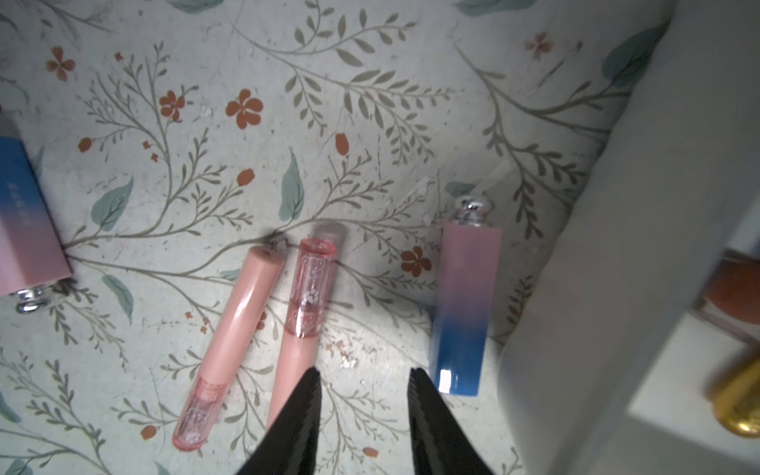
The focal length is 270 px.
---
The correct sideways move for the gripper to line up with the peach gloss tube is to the left.
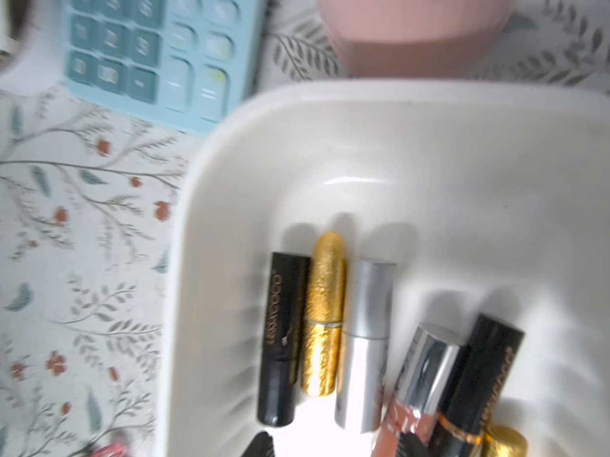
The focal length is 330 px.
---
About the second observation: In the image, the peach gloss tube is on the right.
